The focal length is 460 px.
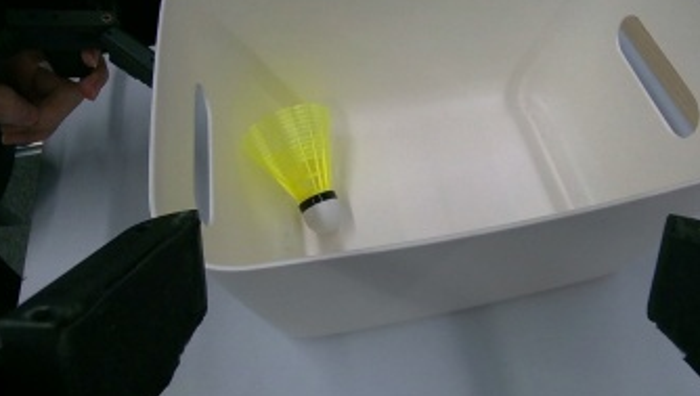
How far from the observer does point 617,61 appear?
0.270m

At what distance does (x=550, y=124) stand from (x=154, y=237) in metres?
0.327

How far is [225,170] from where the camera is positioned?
26.1cm

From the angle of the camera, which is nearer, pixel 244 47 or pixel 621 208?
pixel 621 208

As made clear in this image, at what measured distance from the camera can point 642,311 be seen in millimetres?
278

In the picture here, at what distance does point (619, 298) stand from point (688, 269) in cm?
24.4

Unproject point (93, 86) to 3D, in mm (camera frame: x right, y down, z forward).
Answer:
(-156, -68, 286)

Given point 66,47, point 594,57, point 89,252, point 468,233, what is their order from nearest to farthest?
point 468,233, point 66,47, point 594,57, point 89,252

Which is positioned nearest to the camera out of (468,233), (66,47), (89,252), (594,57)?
(468,233)

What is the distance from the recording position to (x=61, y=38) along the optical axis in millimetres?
253

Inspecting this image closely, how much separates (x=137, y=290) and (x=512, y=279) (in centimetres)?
20.6

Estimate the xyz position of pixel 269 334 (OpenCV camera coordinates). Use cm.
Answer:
(-5.0, 8.6, 29.2)

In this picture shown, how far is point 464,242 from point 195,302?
0.103 m

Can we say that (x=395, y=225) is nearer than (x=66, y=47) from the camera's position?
No

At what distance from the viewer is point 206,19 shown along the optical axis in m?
0.257

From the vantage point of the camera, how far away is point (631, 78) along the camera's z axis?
26.1 cm

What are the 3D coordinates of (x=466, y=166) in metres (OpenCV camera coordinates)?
(0.087, -0.023, 0.334)

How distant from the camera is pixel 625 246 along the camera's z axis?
0.219 metres

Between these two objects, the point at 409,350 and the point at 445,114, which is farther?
the point at 445,114

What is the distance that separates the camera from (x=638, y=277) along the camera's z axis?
288 mm

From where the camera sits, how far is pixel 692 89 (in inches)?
8.54

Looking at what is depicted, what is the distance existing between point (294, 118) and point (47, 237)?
7.88 inches

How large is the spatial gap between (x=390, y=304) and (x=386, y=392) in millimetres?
71
